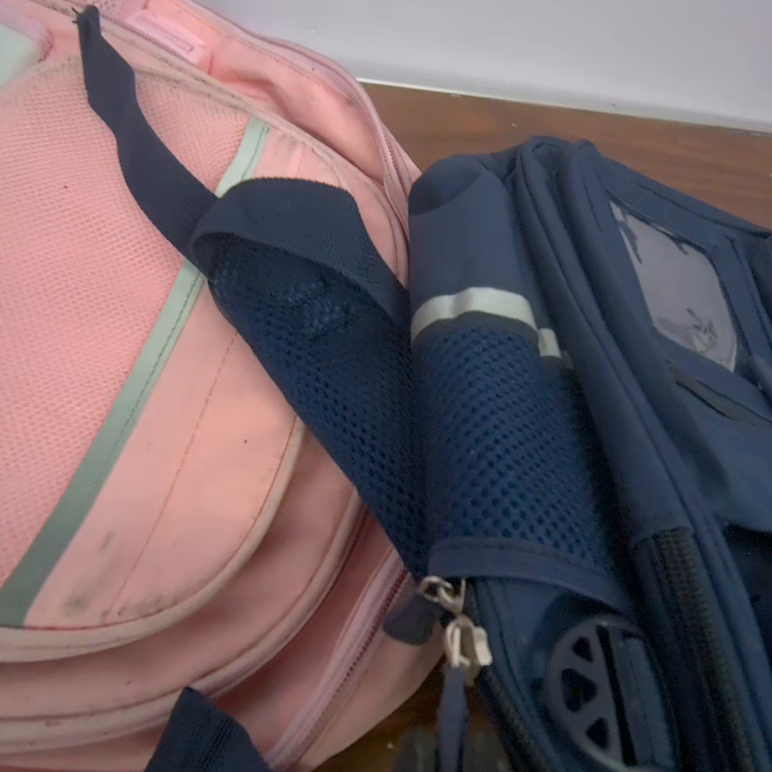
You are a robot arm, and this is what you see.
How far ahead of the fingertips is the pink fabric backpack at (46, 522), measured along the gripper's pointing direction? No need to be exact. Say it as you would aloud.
Five centimetres.
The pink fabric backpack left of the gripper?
Yep.
